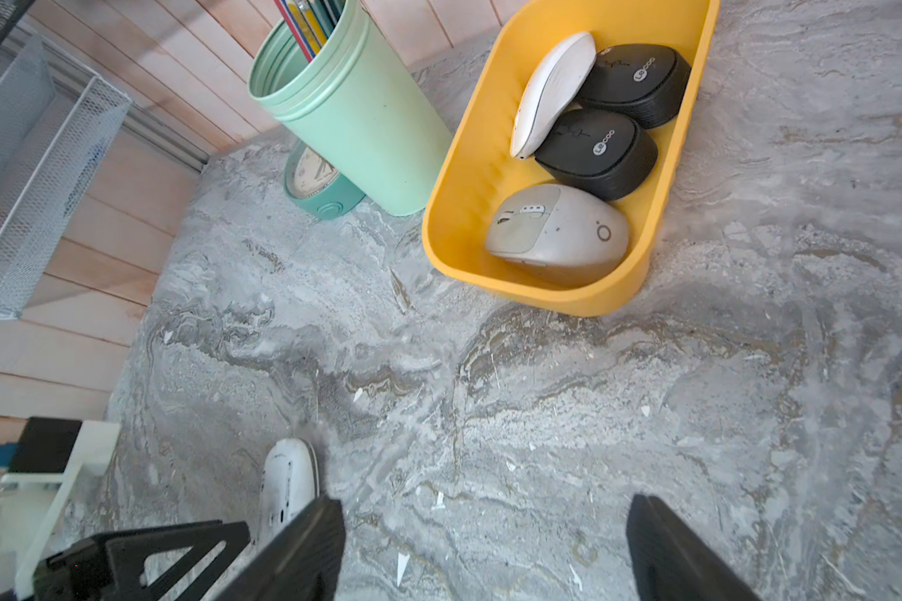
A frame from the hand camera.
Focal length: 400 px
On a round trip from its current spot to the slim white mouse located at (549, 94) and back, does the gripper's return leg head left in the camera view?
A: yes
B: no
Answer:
A
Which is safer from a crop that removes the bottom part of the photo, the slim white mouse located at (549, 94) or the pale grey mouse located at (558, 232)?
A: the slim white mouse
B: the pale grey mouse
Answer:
A
